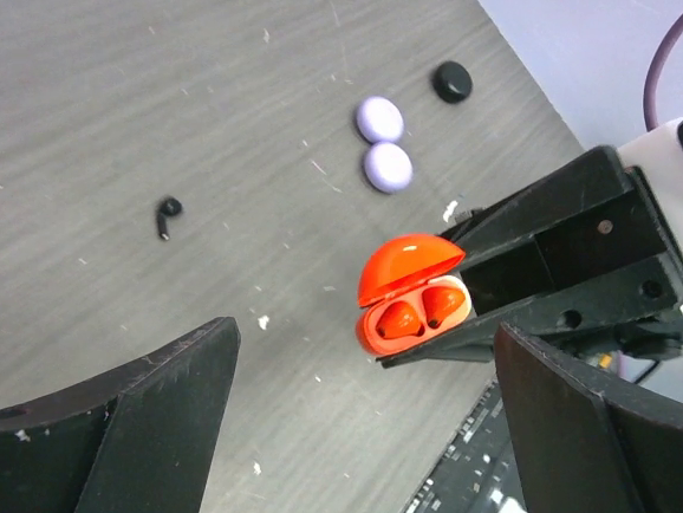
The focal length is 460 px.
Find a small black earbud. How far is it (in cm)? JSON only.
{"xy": [168, 214], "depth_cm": 34.2}
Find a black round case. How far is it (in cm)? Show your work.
Location: (453, 80)
Edge pixels: (442, 63), (461, 101)
Size in the image = sqrt((461 - 442)^2 + (101 - 63)^2) = 42 px
Real size: about 4.7 cm
Distance from the camera = focal length * real size / size in the image = 460 * 4.7 / 42 = 51.5 cm
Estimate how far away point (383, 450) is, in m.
0.380
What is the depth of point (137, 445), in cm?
8.6
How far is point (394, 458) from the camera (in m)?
0.383
